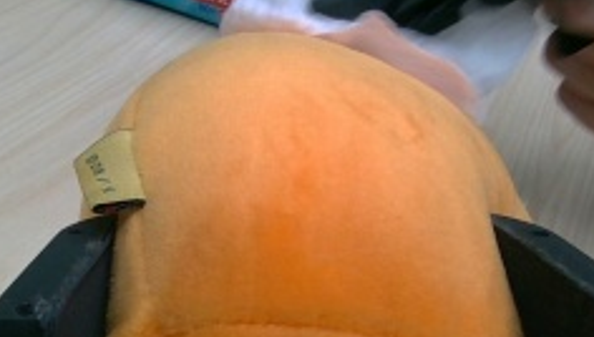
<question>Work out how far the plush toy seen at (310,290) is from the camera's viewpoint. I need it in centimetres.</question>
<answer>7.2 centimetres</answer>
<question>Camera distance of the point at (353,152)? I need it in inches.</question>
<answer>3.2 inches</answer>
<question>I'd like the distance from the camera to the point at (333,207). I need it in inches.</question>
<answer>3.1 inches</answer>
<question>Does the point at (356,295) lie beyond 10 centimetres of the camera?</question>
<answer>no</answer>
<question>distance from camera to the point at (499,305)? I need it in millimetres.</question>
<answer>81 millimetres</answer>
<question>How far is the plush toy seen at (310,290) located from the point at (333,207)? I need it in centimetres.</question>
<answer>1.2 centimetres</answer>
